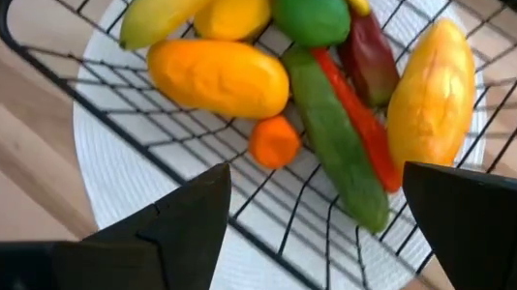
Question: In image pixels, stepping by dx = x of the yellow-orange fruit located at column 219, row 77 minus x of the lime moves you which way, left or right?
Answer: Left.

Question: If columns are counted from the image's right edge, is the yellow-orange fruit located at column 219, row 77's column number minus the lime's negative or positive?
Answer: Positive.

